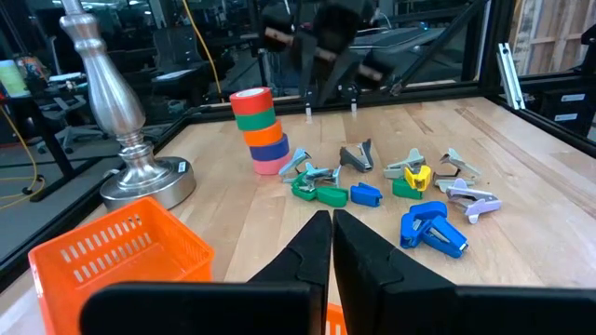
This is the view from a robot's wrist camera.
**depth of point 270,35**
39.8cm.

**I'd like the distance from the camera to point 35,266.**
23.9cm.

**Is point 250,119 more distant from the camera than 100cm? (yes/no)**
No.

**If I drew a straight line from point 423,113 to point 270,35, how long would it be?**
37.1cm.

